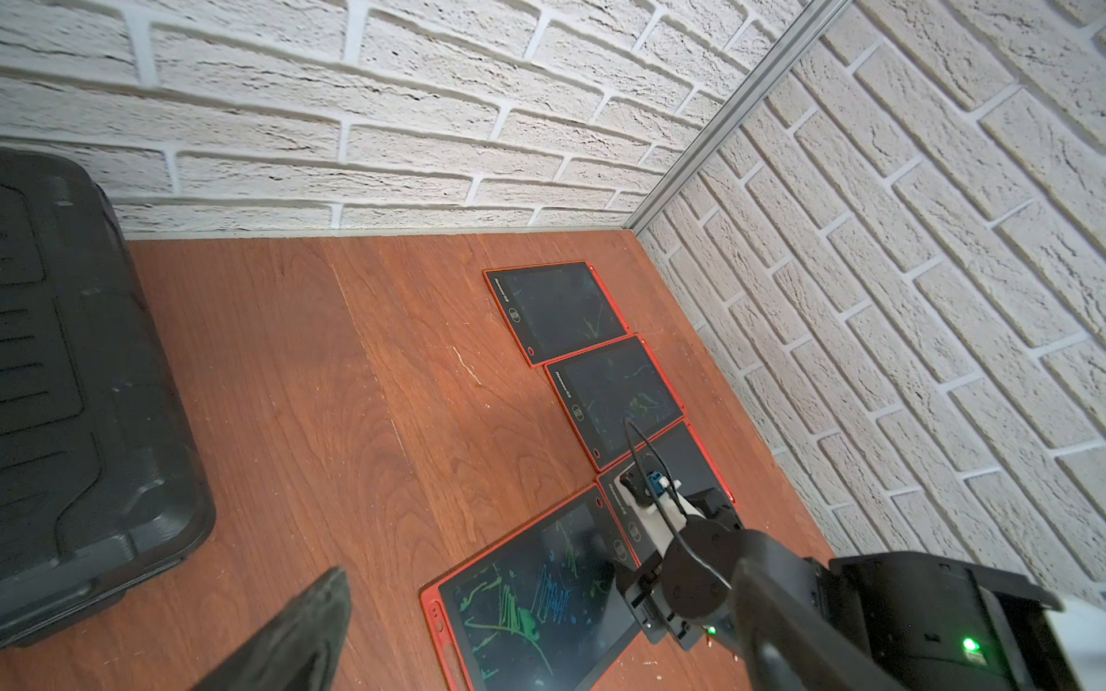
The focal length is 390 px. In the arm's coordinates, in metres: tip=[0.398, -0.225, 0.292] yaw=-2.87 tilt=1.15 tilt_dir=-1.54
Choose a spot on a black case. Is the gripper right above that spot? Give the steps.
Black case: at (105, 495)
Where the gripper would land: (370, 626)
Gap right in the picture ≈ -0.157 m
Gap up in the picture ≈ 0.048 m
Picture right, in the arm's axes = (cos(yaw), sin(yaw)) = (cos(-2.87), sin(-2.87)) = (-0.963, -0.268)
Picture up, in the arm's axes = (-sin(yaw), cos(yaw)) = (0.268, -0.963)
Move = gap right × picture right + gap up × picture up = -0.157 × (-0.963, -0.268) + 0.048 × (0.268, -0.963) = (0.164, -0.004) m
Goal = tip + move = (0.398, -0.225) + (0.164, -0.004) = (0.562, -0.229) m
Length of the move = √(0.164² + (-0.004)²) = 0.164 m
Lined up (within 0.02 m)? 0.164 ≥ 0.02, so no
